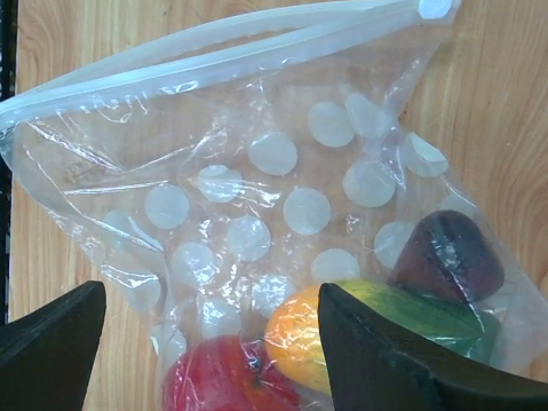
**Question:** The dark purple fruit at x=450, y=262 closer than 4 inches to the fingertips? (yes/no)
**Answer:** no

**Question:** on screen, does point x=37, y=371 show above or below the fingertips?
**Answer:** below

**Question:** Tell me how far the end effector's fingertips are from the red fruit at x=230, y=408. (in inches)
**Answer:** approximately 4.0 inches

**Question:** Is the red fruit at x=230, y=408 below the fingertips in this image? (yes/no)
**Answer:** yes

